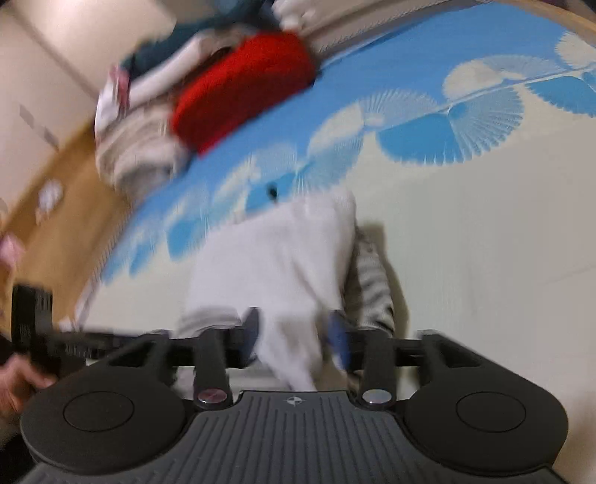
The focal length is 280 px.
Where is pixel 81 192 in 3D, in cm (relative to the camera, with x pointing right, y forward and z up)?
(-114.3, 113.4, 27.1)

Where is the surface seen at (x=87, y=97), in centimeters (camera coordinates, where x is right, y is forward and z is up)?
(-138.7, 126.0, 96.7)

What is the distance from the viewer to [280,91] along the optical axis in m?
0.829

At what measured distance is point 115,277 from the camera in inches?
37.06

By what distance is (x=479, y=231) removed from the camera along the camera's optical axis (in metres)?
0.251

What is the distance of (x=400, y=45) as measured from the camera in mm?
660

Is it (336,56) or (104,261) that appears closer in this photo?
(336,56)

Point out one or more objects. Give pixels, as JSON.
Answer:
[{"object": "garment", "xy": [283, 253]}]

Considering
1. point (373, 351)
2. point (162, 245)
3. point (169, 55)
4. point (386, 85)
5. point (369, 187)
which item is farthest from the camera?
point (169, 55)

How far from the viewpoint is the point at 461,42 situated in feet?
1.593

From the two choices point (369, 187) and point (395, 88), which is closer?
point (369, 187)

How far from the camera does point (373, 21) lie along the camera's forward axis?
0.926 m

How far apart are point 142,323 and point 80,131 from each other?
1.341 m

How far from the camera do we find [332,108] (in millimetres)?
632

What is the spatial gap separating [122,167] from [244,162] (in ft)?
2.656

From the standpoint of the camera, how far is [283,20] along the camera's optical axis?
1011 mm

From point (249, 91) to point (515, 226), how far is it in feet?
2.812

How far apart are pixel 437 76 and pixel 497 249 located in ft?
1.423
